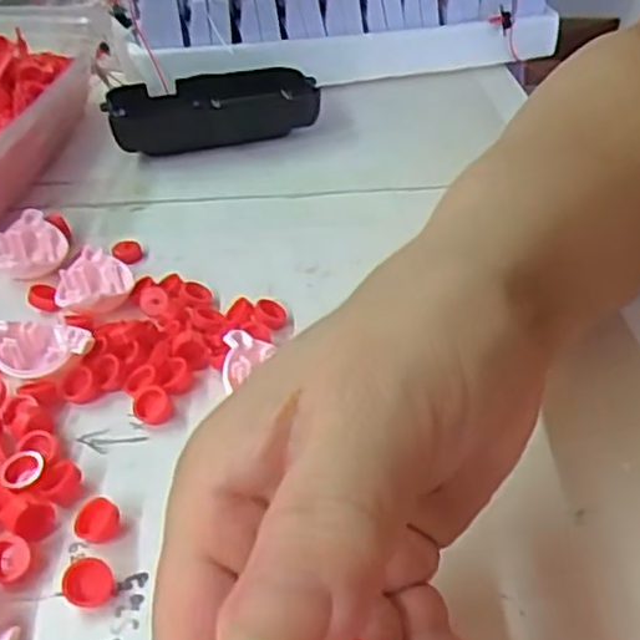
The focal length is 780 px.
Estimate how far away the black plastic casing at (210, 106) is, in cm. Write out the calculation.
Opposite edges: (108, 124), (321, 97)
Real size ≈ 11.9 cm
Size in pixels = √((321 - 108)² + (124 - 97)²) = 215 px
Distance = focal length · real size / size in pixels = 780 · 11.9 / 215 = 43.2 cm
